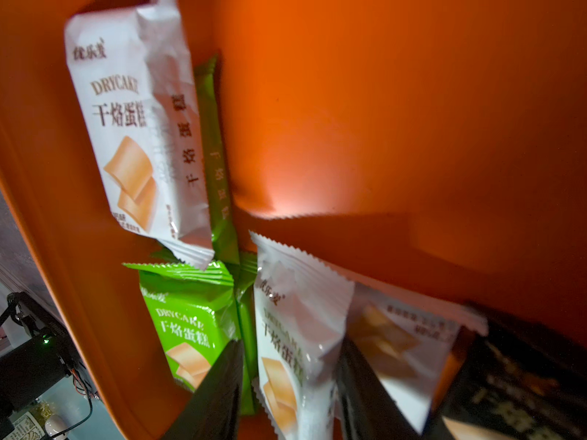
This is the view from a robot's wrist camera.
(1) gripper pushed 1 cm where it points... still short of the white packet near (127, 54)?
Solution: Yes
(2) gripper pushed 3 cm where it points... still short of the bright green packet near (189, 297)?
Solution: No
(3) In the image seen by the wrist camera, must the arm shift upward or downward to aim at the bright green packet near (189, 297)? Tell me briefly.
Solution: Up, in the image.
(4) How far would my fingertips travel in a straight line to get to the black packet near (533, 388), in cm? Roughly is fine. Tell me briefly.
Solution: approx 8 cm
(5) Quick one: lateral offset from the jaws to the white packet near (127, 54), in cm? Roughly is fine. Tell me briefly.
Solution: Estimate: 5 cm to the left.
